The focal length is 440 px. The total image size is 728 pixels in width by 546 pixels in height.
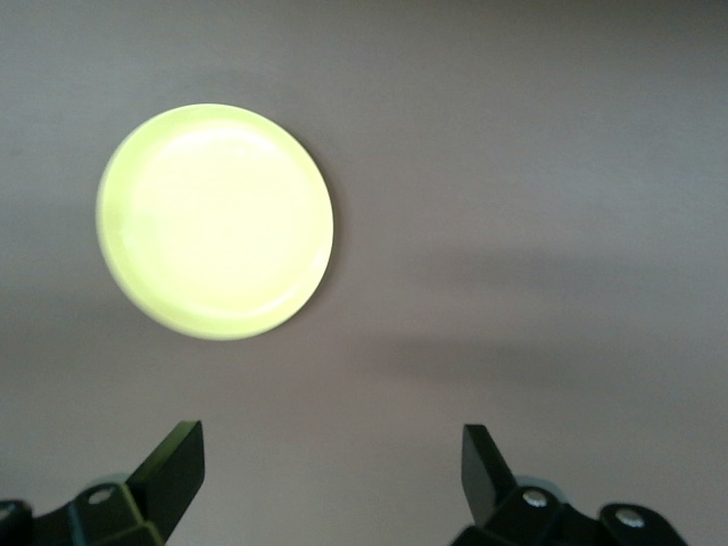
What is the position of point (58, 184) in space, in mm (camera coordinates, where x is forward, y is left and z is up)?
(361, 255, 74)

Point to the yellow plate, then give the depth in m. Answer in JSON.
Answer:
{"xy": [217, 222], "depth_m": 0.361}

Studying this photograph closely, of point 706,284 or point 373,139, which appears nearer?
point 373,139

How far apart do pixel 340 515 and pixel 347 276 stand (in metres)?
0.235

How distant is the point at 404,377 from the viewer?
395mm

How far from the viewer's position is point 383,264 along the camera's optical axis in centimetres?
37.6

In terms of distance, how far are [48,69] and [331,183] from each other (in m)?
0.239

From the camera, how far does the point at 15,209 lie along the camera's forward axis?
1.194 feet

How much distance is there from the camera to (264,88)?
0.348 m

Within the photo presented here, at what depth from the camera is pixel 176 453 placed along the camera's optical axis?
0.422ft

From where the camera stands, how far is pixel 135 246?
0.362 meters

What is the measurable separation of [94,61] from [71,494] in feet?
1.276

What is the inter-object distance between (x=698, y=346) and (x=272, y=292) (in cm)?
38.3

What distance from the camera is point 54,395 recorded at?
0.395 m

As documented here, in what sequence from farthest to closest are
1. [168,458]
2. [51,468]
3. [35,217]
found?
1. [51,468]
2. [35,217]
3. [168,458]

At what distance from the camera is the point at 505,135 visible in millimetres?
356

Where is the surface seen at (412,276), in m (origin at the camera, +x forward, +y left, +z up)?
(0.378, -0.039, -0.002)

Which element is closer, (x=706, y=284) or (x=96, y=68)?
(x=96, y=68)
